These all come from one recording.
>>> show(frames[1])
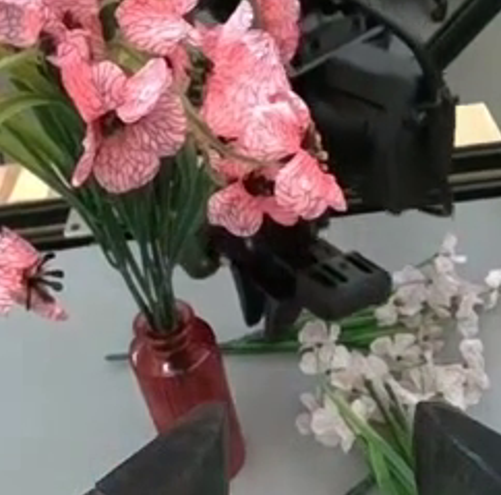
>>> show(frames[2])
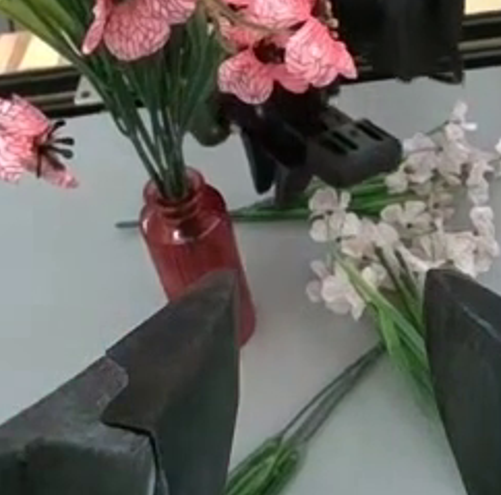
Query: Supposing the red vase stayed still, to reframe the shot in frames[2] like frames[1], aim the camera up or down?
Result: up
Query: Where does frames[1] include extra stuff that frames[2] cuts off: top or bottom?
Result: top
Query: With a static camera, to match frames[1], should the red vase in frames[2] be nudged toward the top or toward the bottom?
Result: toward the bottom
